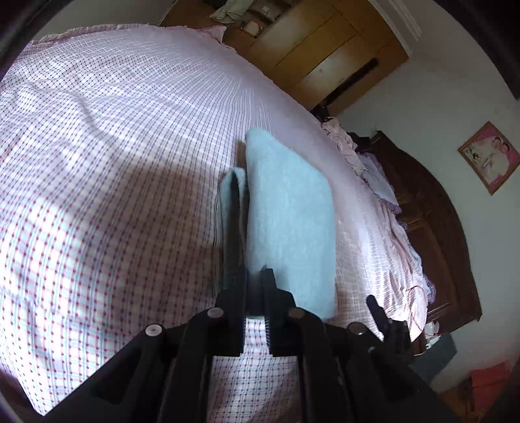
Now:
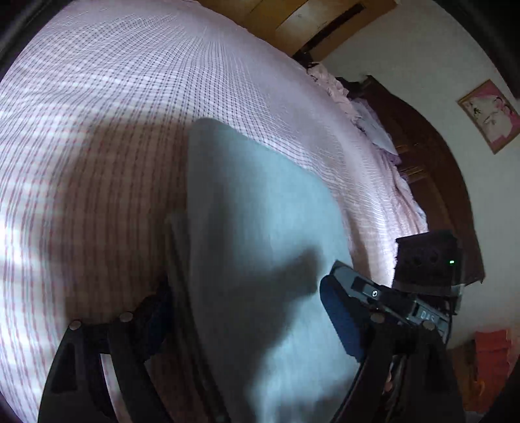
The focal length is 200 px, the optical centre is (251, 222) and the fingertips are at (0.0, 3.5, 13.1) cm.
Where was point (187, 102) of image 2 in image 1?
[228, 137]
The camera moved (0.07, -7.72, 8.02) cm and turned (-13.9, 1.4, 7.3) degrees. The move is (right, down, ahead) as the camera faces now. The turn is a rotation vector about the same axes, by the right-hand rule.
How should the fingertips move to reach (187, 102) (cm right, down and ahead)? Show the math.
Same point in image 1: (228, 137)
Lens distortion: too large to triangulate
Estimated depth ≈ 17.6 cm
Right of the camera ≈ -6.8 cm
Down from the camera ≈ -12.8 cm
From the fingertips = (right, down, depth) − fingertips = (-6.8, -12.8, 17.6) − (0.0, 3.5, 13.1) = (-6.8, -16.3, 4.5) cm
Between the fingers? no
